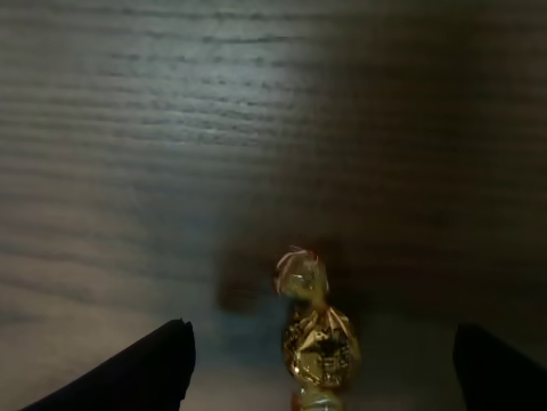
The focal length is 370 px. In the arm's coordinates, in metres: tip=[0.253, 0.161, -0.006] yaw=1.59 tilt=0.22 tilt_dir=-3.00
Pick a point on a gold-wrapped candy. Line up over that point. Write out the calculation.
Gold-wrapped candy: pixel (316, 335)
Going straight down, the gripper lands at: (330, 316)
Gap right in the picture ≈ -0.003 m
Gap up in the picture ≈ -0.006 m
Picture right, in the arm's axes = (cos(yaw), sin(yaw)) = (cos(1.59), sin(1.59)) = (-0.019, 1.000)
Picture up, in the arm's axes = (-sin(yaw), cos(yaw)) = (-1.000, -0.019)
Move = gap right · picture right + gap up · picture up = -0.003 · (-0.019, 1.000) + (-0.006) · (-1.000, -0.019) = (0.006, -0.003) m
New position = tip + move = (0.253, 0.161) + (0.006, -0.003) = (0.259, 0.158) m
Distance to move = √(0.006² + (-0.003)²) = 0.007 m
Lined up before the move (within 0.02 m)? 0.007 < 0.02, so yes
